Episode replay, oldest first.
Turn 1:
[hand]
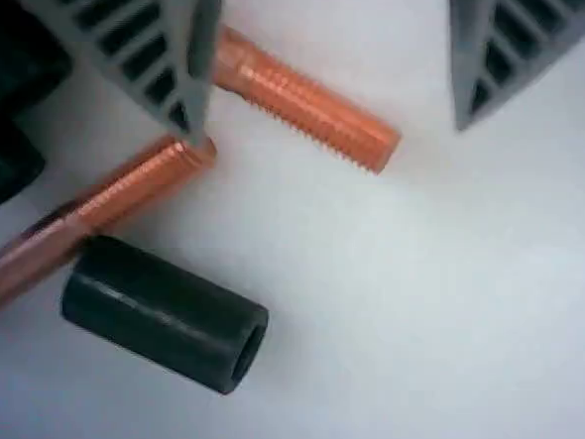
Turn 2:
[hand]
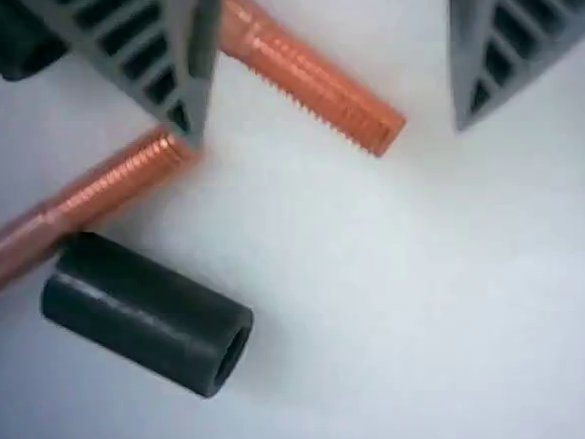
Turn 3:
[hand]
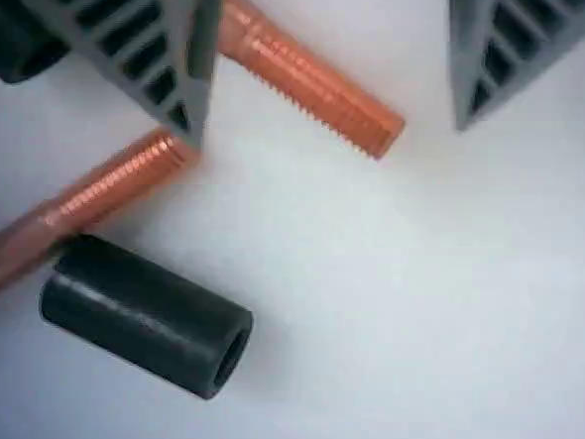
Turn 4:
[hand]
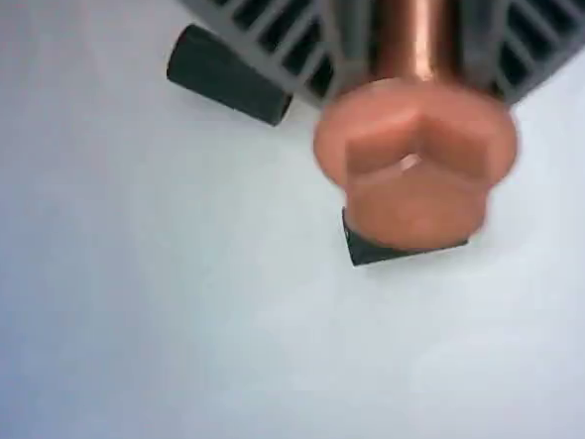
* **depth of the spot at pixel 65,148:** 309 mm
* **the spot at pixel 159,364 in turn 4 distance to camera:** 301 mm
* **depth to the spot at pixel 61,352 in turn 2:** 151 mm
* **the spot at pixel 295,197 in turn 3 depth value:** 174 mm
